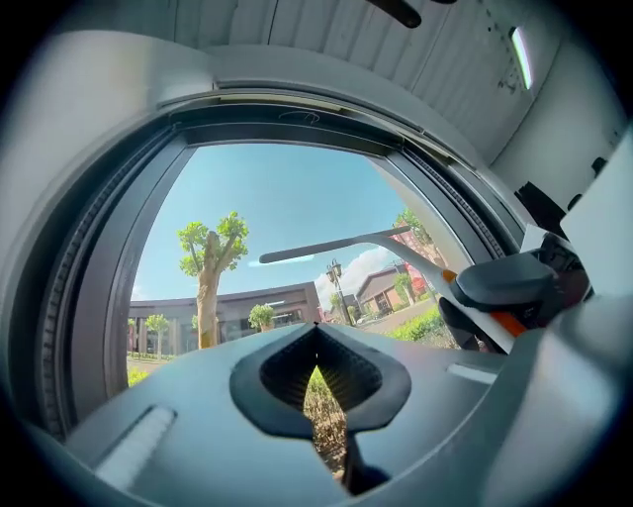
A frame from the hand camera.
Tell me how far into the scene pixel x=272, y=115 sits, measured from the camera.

About 31.1 centimetres

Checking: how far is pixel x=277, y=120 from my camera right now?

About 32.0 centimetres

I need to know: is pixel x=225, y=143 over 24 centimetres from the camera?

Yes

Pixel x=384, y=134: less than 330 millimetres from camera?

No

